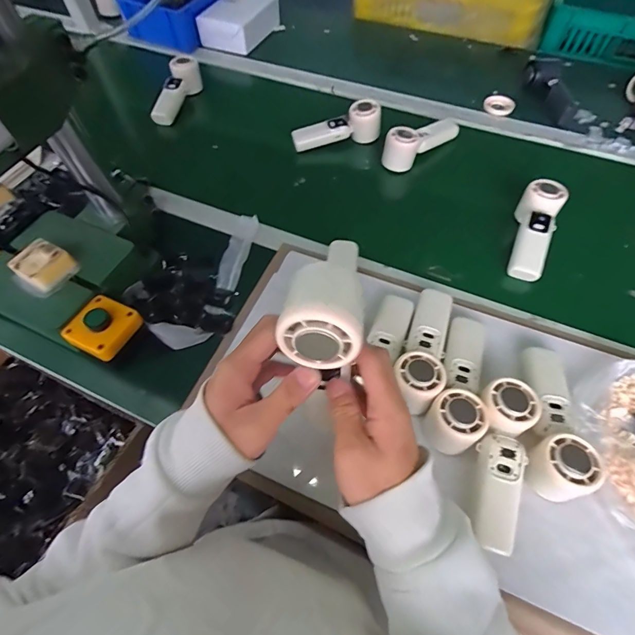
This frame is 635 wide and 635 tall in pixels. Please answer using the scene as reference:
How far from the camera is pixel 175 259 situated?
0.566 metres

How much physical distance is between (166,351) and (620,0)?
61.48 inches

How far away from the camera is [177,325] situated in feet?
1.671

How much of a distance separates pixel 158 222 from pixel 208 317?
0.203 metres

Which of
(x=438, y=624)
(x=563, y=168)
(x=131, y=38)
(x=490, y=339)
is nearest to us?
(x=438, y=624)

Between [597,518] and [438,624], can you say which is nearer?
[438,624]

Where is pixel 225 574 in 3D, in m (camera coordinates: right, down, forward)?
(-0.072, 0.199, 0.297)

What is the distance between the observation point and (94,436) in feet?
2.041

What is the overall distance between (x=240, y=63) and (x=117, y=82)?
47.1cm

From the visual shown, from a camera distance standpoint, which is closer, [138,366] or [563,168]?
[138,366]

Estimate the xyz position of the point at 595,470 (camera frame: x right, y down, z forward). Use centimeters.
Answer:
(26.4, 14.5, 36.2)

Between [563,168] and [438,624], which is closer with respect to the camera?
[438,624]

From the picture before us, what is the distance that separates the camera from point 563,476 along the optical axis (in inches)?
14.28

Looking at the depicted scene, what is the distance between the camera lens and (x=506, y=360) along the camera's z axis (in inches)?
17.93

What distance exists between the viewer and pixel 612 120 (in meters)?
0.741

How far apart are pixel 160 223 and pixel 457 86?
68.0cm

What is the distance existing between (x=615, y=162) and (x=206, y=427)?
79.7cm

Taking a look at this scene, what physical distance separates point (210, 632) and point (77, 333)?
0.362 metres

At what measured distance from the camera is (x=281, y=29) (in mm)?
938

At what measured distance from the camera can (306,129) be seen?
0.697 metres

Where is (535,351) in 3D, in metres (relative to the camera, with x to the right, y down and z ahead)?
(0.266, 0.041, 0.466)

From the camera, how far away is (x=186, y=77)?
77.7 cm

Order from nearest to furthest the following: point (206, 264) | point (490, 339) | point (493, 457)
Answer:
point (493, 457) → point (490, 339) → point (206, 264)
